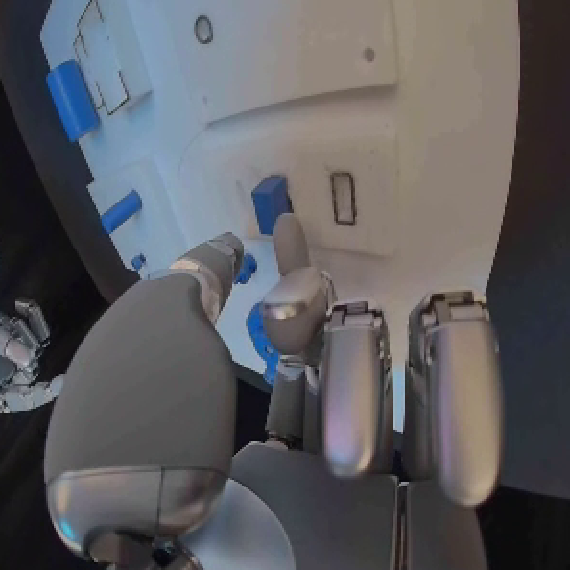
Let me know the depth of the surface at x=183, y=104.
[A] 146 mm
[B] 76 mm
A

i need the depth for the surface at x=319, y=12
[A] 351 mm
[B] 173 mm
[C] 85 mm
C

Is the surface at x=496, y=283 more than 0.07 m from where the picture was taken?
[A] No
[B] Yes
B

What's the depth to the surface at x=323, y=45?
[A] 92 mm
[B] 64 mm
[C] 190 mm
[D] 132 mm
A

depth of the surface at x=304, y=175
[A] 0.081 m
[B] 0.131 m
B

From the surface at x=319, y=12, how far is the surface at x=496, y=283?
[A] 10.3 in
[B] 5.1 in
B

